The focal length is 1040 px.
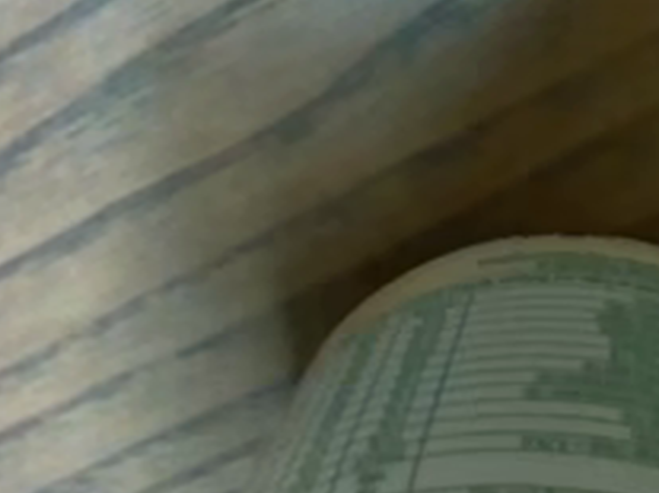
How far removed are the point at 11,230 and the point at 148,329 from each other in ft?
0.061

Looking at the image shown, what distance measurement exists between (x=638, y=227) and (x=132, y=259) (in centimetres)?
5.8

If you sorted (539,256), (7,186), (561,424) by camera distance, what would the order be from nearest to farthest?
1. (561,424)
2. (539,256)
3. (7,186)

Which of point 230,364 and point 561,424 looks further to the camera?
point 230,364

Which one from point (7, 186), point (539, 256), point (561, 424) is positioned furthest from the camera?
point (7, 186)

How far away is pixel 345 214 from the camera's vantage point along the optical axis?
0.380 ft

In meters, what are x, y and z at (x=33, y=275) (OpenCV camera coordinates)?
(-0.033, 0.004, 0.130)

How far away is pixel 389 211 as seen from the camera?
0.114 metres

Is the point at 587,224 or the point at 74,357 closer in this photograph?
the point at 587,224

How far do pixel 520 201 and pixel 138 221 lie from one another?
0.043 metres

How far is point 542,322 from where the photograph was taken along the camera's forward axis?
90mm

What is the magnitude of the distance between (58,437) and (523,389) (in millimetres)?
77

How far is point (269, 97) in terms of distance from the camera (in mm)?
112

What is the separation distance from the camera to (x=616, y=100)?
10.1 centimetres

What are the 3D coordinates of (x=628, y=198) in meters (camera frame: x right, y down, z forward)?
(0.031, -0.005, 0.105)

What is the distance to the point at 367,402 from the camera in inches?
3.55

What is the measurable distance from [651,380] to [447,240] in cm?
3.6

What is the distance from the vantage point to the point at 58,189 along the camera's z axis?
0.408ft

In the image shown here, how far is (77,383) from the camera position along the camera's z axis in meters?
0.136

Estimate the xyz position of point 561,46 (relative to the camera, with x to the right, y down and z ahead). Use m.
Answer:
(0.023, -0.020, 0.101)

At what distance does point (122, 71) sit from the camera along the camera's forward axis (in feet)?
0.379

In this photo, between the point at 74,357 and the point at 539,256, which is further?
the point at 74,357

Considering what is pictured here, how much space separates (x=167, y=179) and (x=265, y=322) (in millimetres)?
20
